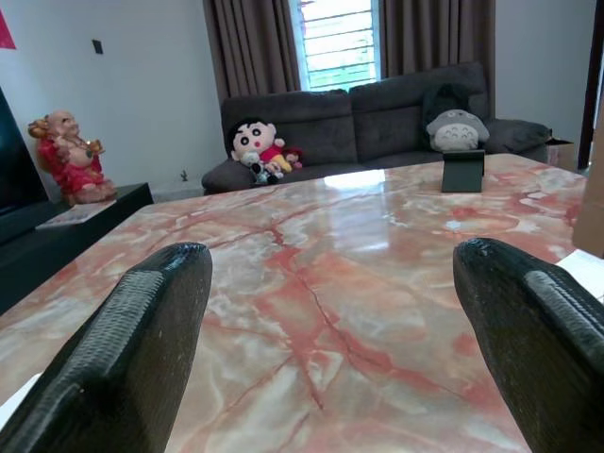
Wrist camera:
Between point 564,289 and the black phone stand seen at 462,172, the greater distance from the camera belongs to the black phone stand seen at 462,172.
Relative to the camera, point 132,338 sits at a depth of 2.4 in.
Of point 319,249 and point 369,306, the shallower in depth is point 369,306.
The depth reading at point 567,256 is 15.8 in.
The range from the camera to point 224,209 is 30.9 in.
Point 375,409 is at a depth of 10.3 in.
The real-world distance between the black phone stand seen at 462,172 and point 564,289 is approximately 25.9 in.
